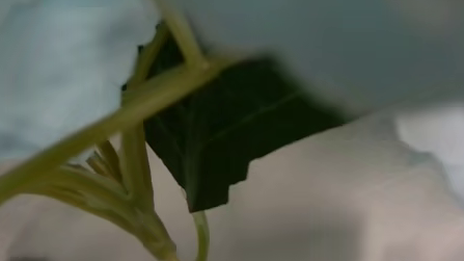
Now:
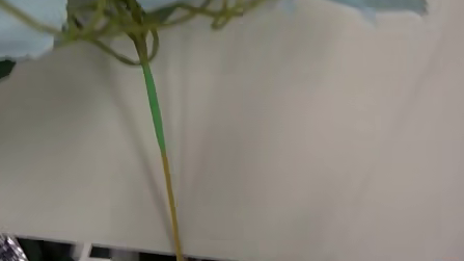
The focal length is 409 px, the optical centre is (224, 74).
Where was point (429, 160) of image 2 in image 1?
out of view
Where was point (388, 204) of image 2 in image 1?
out of view
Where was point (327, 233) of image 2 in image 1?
out of view
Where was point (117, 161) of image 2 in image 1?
out of view
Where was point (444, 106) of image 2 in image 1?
out of view
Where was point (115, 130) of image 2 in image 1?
out of view
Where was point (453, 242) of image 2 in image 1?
out of view
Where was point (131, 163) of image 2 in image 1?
out of view
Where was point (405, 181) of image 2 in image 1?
out of view
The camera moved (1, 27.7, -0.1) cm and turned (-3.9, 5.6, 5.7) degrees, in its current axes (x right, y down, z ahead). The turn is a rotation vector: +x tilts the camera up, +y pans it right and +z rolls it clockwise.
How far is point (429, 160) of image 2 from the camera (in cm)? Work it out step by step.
Match in image 1: out of view, so can't triangulate
Depth ≈ 26.3 cm
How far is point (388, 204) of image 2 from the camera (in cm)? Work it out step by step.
Match in image 1: out of view, so can't triangulate
Depth ≈ 26.7 cm
